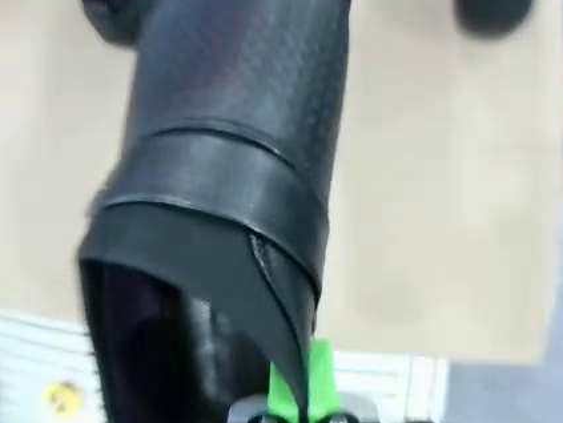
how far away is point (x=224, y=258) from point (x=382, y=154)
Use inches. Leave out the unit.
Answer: 12.9
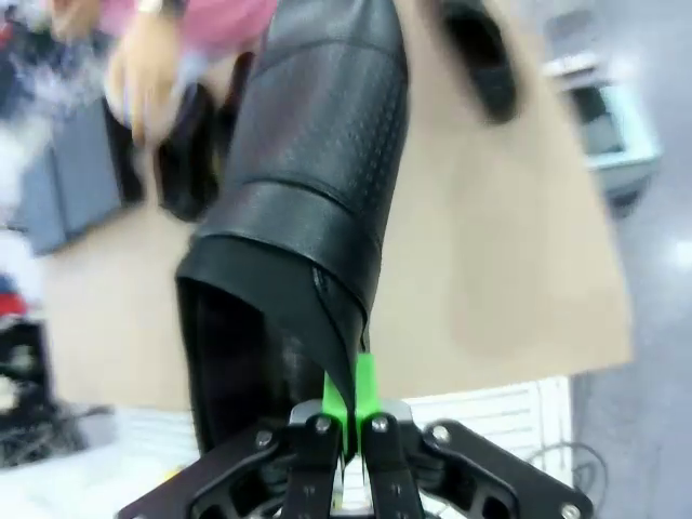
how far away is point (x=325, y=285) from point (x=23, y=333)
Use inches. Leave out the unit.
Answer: 80.1
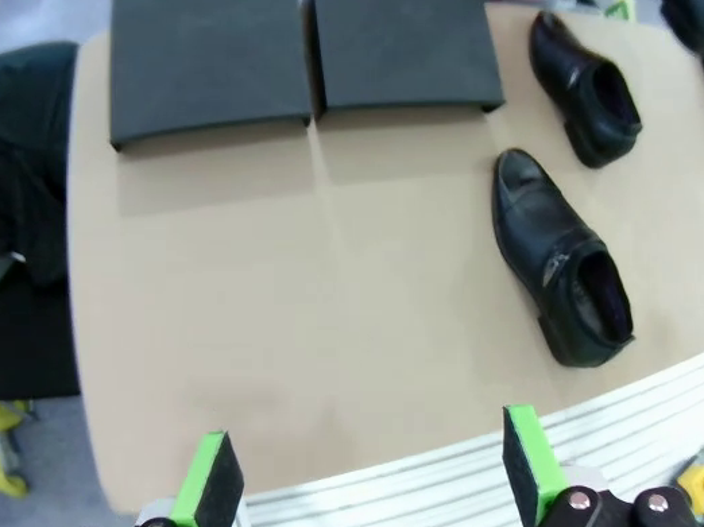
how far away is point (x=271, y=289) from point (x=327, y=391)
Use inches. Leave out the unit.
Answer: 4.7
